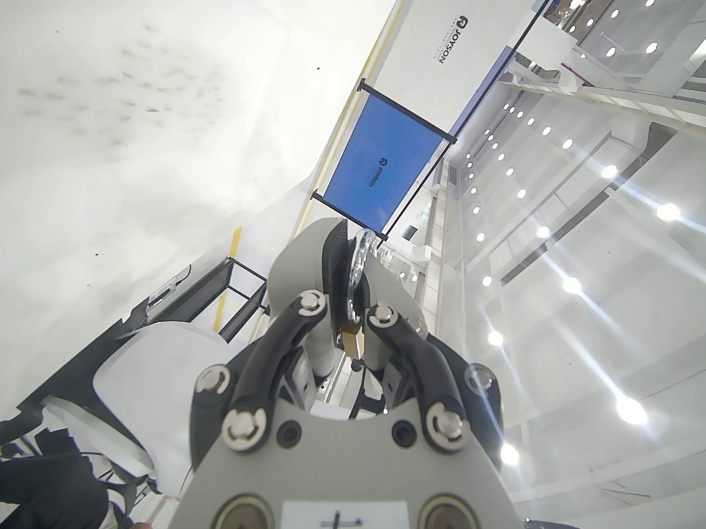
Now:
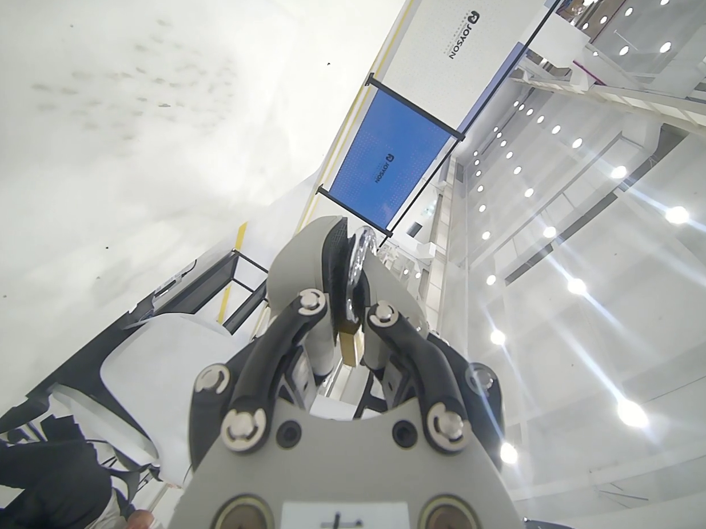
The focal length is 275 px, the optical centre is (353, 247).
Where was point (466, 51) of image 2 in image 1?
[456, 56]
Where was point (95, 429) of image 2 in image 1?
[90, 442]
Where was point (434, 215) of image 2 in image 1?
[428, 218]
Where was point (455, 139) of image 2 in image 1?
[448, 142]
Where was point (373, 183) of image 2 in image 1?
[367, 187]
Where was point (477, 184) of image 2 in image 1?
[470, 186]
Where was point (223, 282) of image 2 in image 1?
[219, 290]
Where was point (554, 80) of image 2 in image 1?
[543, 82]
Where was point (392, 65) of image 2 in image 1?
[383, 71]
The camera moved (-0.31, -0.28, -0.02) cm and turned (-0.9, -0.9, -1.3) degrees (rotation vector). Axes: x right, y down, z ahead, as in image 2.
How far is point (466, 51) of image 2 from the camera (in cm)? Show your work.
Same point in image 1: (456, 56)
Lens distortion: too large to triangulate
Estimated depth ≈ 263.0 cm
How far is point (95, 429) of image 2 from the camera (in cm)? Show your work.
Same point in image 1: (90, 442)
Lens distortion: too large to triangulate
Estimated depth ≈ 40.2 cm
